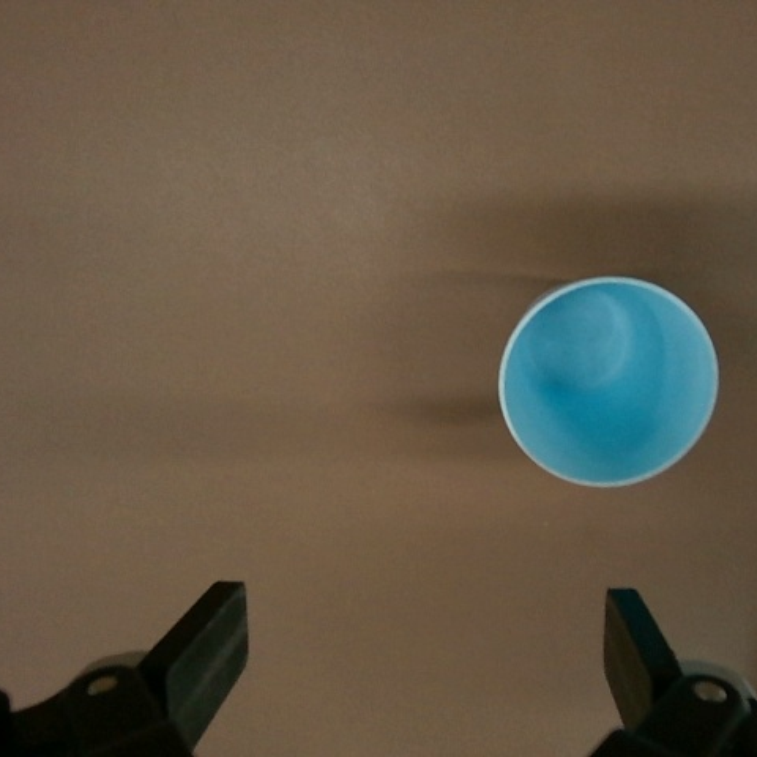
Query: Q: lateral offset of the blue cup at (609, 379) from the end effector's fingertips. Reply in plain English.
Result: Just about 80 millimeters right.
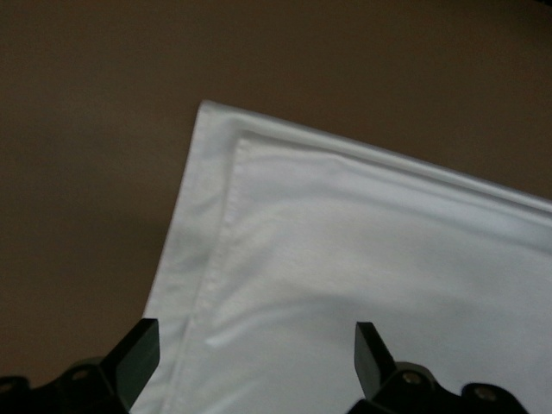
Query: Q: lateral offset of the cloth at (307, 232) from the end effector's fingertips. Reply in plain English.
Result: Just about 35 millimeters right.
